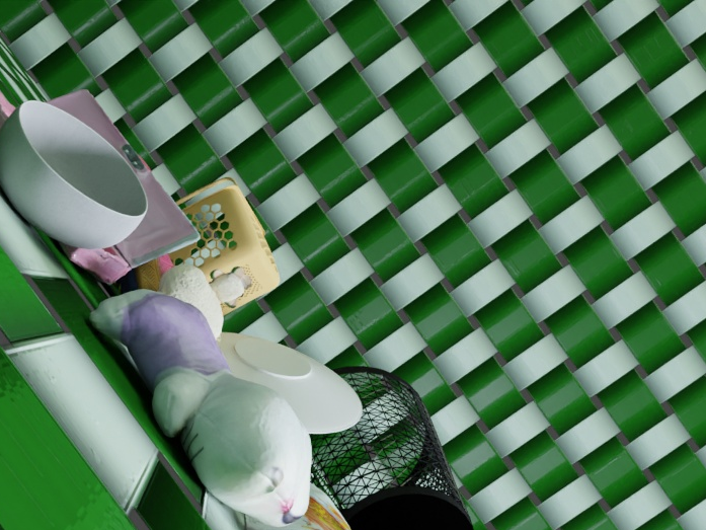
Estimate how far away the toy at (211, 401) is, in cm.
71.5
